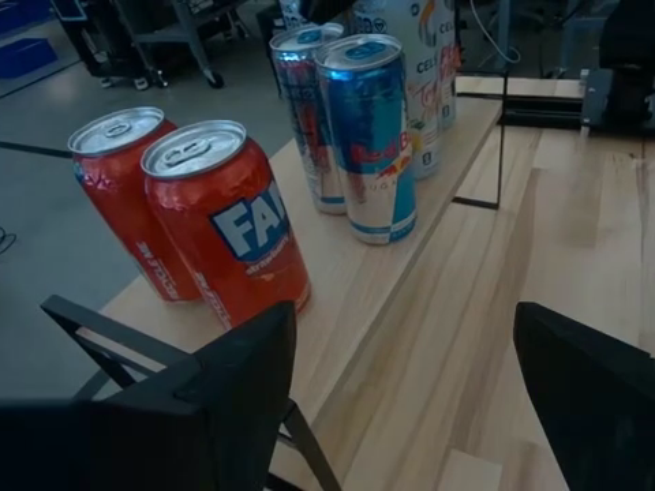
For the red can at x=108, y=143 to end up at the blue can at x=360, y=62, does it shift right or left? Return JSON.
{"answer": "right"}
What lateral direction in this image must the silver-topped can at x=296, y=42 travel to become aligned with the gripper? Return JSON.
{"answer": "right"}
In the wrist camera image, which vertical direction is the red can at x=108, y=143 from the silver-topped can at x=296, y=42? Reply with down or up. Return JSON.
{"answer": "down"}
